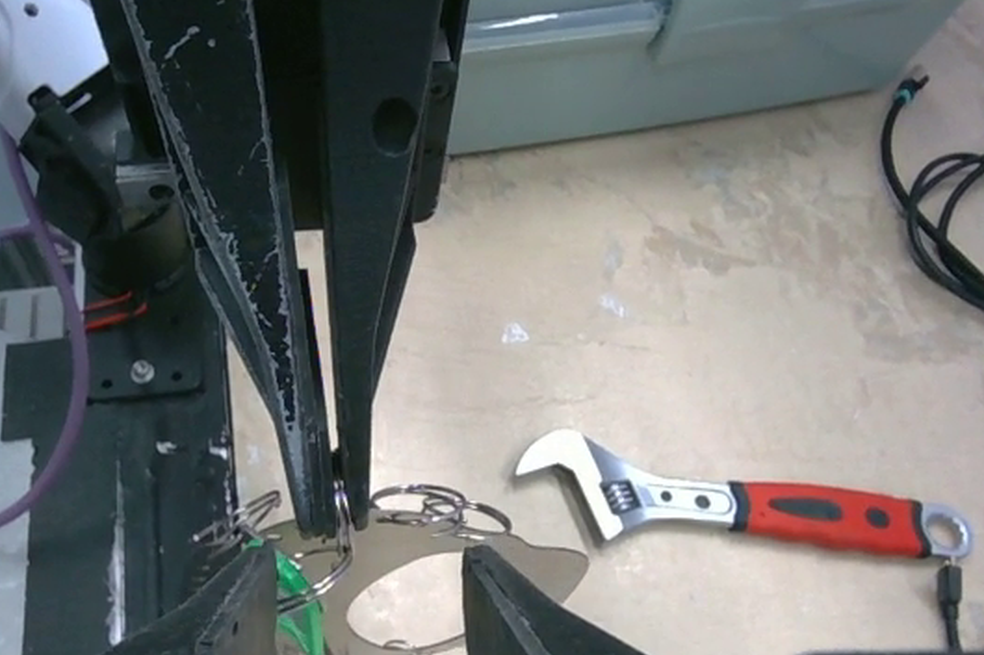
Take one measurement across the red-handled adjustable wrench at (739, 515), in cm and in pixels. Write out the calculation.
Real span ≈ 24.7 cm
Endpoints: (516, 470), (955, 559)
Span in pixels = √((955 − 516)² + (559 − 470)²) = 448 px
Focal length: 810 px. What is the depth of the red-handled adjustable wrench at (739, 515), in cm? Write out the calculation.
Depth = focal length × real span ÷ span in pixels = 810 × 24.7 ÷ 448 = 44.7 cm
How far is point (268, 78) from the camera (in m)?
0.141
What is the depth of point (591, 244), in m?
0.547
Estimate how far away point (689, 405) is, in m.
0.490
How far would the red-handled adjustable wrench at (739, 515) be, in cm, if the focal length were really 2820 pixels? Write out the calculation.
Depth = focal length × real span ÷ span in pixels = 2820 × 24.7 ÷ 448 = 155.5 cm
